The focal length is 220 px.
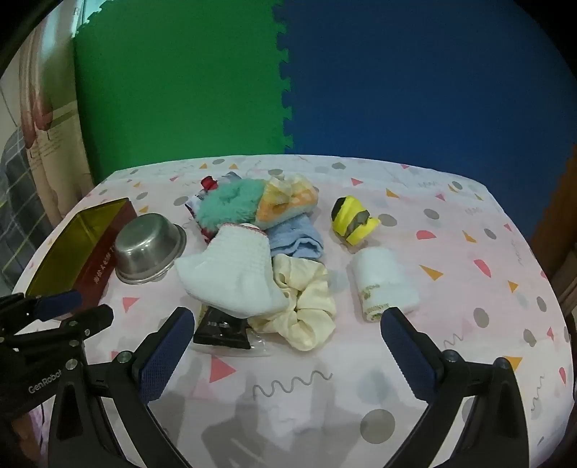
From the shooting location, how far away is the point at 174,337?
0.083 metres

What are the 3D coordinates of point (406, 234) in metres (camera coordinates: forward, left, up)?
(0.297, -0.179, 0.013)

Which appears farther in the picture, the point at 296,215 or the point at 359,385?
the point at 296,215

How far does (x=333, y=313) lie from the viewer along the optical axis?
20.2 cm

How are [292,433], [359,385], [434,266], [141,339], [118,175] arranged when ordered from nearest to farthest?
[292,433] < [359,385] < [141,339] < [434,266] < [118,175]

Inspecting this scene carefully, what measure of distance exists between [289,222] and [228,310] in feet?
0.490

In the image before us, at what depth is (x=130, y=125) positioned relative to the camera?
1.691 ft

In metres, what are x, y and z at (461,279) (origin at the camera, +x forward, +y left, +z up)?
(0.228, -0.236, -0.049)

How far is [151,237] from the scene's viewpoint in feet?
0.844

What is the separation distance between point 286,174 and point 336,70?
0.907 feet

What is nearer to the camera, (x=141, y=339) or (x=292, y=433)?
(x=292, y=433)

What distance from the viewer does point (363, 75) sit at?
370 mm

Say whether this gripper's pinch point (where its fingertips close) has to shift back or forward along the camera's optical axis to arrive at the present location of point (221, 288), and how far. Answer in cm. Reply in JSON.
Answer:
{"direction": "forward", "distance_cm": 3.6}

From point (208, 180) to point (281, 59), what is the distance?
351 mm

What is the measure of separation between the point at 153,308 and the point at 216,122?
486 millimetres

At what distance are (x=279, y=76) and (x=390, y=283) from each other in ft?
1.603

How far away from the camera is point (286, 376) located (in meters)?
0.168

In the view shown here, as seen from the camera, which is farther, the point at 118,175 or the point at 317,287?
the point at 118,175

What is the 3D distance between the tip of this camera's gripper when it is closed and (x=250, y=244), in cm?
8.4

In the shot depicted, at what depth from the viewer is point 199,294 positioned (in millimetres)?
161

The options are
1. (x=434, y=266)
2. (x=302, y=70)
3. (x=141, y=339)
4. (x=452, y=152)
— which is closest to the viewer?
(x=141, y=339)

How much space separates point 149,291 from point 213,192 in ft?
0.499

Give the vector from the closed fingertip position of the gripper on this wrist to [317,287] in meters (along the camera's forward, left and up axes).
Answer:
(0.078, -0.028, -0.006)

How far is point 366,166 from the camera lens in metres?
0.463

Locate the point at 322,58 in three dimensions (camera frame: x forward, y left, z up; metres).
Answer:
(0.360, -0.080, 0.410)

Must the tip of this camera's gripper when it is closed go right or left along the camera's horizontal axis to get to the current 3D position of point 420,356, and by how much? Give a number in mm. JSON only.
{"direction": "right", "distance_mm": 50}

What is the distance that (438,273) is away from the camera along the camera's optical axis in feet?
0.786
